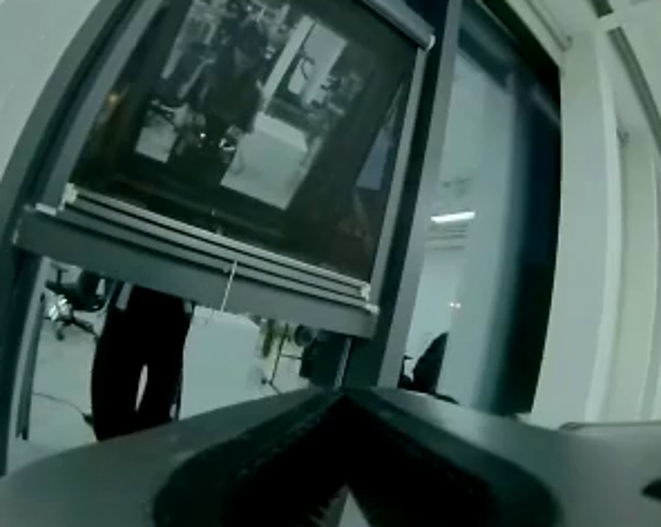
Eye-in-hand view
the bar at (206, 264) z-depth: 0.59 m
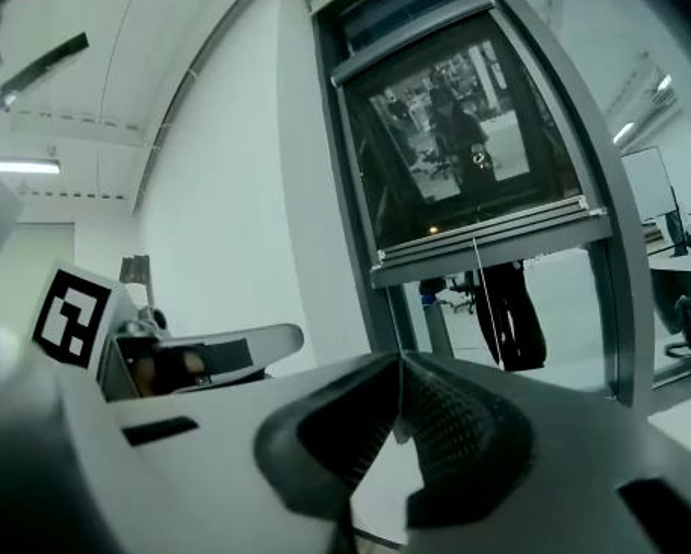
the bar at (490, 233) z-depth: 0.52 m
